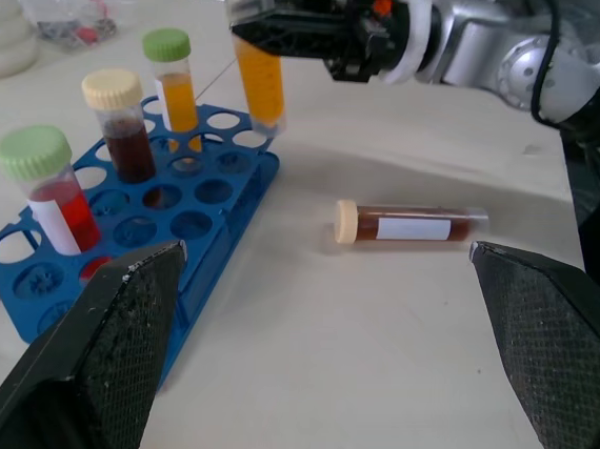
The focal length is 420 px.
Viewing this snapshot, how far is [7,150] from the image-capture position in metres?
0.208

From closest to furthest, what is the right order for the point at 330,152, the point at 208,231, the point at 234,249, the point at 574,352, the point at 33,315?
the point at 574,352, the point at 33,315, the point at 208,231, the point at 234,249, the point at 330,152

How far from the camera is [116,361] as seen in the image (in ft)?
0.214

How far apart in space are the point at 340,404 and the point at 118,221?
0.182m

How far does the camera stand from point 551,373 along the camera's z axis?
73 mm

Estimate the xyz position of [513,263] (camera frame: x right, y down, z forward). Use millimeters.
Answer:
(43, 8, 85)

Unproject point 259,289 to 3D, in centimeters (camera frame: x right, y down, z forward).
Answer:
(-2.9, 4.6, 29.6)

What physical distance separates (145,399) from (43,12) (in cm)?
66.3

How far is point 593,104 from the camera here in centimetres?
27.2

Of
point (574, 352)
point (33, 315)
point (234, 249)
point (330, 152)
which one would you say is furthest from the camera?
point (330, 152)

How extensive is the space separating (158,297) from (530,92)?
27.9 centimetres

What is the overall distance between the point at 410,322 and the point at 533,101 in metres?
0.165

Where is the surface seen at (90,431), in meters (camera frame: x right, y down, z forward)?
(-0.030, 0.030, 0.060)

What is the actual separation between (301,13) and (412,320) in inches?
8.23

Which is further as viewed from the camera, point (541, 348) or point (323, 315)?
point (323, 315)

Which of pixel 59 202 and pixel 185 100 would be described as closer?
pixel 59 202

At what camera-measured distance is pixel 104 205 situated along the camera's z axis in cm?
29.1

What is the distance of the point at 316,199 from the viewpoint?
0.364 metres

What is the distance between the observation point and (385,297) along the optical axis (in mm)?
298

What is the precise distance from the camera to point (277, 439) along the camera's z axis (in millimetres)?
227

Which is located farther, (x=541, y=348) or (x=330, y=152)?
(x=330, y=152)

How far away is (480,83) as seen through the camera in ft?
0.936

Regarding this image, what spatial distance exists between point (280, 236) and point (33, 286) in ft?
0.559
